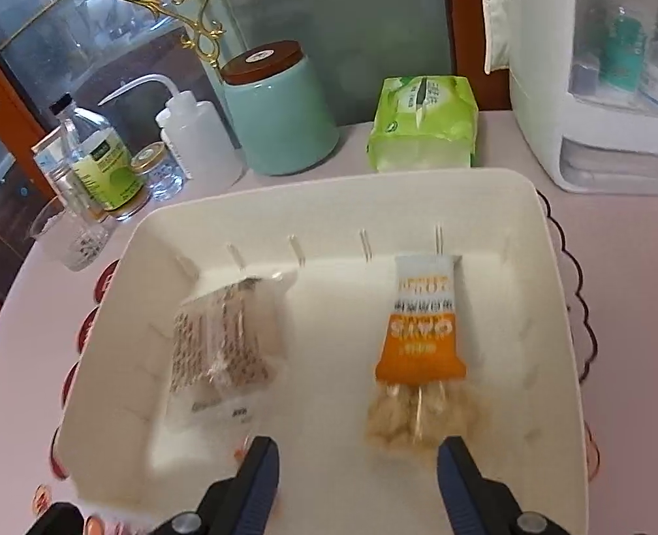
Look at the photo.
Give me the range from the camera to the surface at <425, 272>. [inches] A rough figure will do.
About 11 in
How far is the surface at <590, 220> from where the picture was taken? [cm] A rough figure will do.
About 31 cm
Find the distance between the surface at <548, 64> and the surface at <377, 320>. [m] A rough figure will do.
About 0.25 m
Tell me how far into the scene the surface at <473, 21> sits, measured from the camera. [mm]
About 381 mm
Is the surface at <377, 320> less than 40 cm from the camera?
Yes
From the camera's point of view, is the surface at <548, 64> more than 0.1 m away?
Yes
